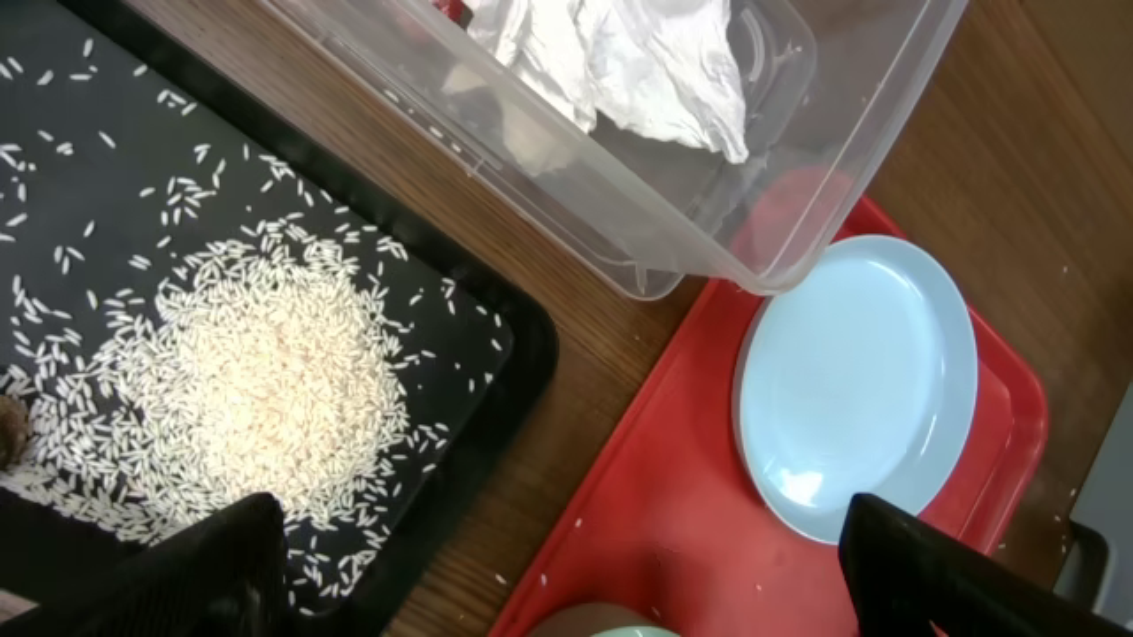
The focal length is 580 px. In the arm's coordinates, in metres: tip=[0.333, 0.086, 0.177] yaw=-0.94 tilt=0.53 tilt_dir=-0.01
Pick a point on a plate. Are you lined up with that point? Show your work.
Plate: pixel (859, 363)
Going straight down, the gripper lands at: (434, 375)
Offset right in the image ≈ 0.261 m
Offset up in the image ≈ -0.001 m
Image right, in the arm's axes = (cos(yaw), sin(yaw)) = (cos(-0.94), sin(-0.94)) = (0.590, -0.808)
Image up, in the arm's axes = (-sin(yaw), cos(yaw)) = (0.808, 0.590)
Move = offset right × image right + offset up × image up = 0.261 × (0.590, -0.808) + (-0.001) × (0.808, 0.590) = (0.153, -0.211) m
Goal = tip + move = (0.333, 0.086) + (0.153, -0.211) = (0.486, -0.125) m
Length of the move = √(0.153² + (-0.211)²) = 0.261 m
Lined up (within 0.02 m)? 0.261 ≥ 0.02, so no
